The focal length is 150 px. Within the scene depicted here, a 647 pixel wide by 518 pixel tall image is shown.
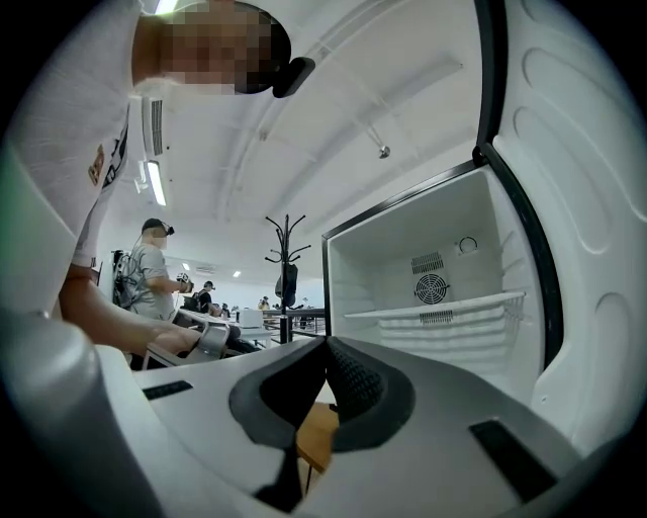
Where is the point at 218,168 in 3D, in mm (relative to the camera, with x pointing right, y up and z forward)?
(-1993, 1741, 2283)

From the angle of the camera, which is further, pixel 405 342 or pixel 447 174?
pixel 405 342

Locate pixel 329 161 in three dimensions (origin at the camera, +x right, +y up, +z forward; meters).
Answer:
(0.078, 1.775, 2.447)

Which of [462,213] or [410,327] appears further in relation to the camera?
[410,327]

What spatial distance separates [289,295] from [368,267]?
0.776 m

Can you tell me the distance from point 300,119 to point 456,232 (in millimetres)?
2616

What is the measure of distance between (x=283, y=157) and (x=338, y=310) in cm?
286.3

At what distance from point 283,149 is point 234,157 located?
90.3 cm

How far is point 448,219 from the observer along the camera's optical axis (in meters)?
0.288

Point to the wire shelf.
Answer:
[445,307]

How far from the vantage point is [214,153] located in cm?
201.0

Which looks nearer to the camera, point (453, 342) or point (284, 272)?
point (453, 342)

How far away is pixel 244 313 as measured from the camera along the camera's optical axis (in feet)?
7.790

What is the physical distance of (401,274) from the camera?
453 millimetres

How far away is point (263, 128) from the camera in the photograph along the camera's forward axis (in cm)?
183.7

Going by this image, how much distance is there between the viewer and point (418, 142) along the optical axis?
1923 mm

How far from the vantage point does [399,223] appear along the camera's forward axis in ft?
1.075

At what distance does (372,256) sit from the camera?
48.7cm

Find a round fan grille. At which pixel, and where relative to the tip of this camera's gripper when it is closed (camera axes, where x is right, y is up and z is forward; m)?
[432, 288], offset (0.307, -0.025, 0.266)
